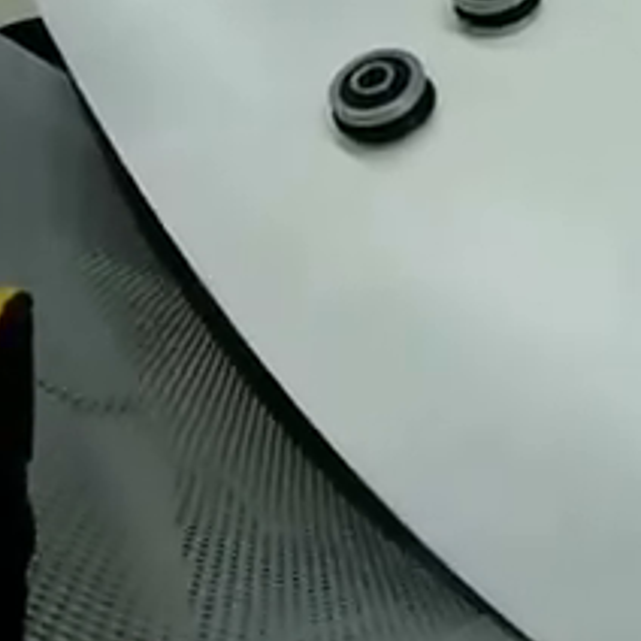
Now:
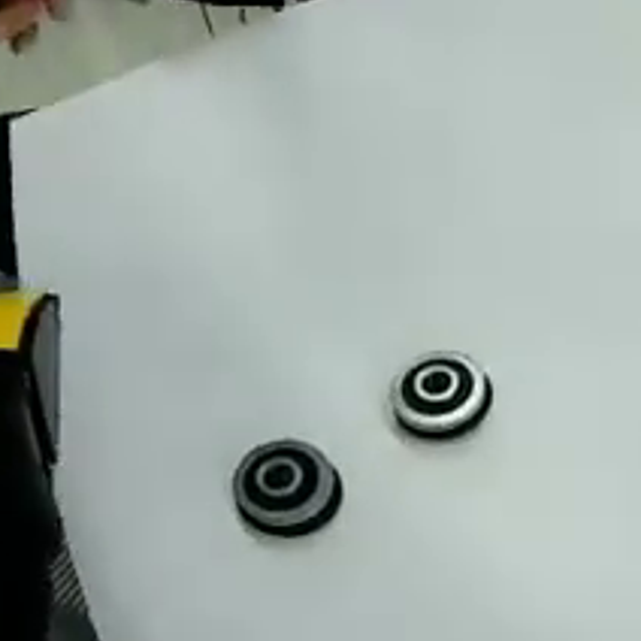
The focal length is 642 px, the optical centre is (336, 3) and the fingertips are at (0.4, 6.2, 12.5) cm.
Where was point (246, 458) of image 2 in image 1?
[339, 71]
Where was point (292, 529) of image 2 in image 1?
[389, 129]
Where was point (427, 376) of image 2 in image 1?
out of view
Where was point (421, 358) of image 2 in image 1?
out of view
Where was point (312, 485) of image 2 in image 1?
[405, 79]
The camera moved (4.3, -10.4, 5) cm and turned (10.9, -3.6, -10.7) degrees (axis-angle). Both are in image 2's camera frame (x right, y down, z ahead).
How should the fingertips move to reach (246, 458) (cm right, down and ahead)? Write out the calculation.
Match in image 1: (339, 71)
Lens distortion: too large to triangulate
Depth by eye ≈ 21.5 cm
Right of the camera ≈ -3.7 cm
Down from the camera ≈ 18.8 cm
Offset = (right, down, depth) - fingertips = (-3.7, 18.8, 21.5) - (0.4, 6.2, 12.5) = (-4.1, 12.6, 9.0) cm
Between the fingers? no
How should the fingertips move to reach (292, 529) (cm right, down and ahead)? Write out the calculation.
Match in image 1: (389, 129)
Lens distortion: too large to triangulate
Depth by eye ≈ 18.6 cm
Right of the camera ≈ -1.7 cm
Down from the camera ≈ 20.3 cm
Offset = (right, down, depth) - fingertips = (-1.7, 20.3, 18.6) - (0.4, 6.2, 12.5) = (-2.1, 14.1, 6.1) cm
Between the fingers? no
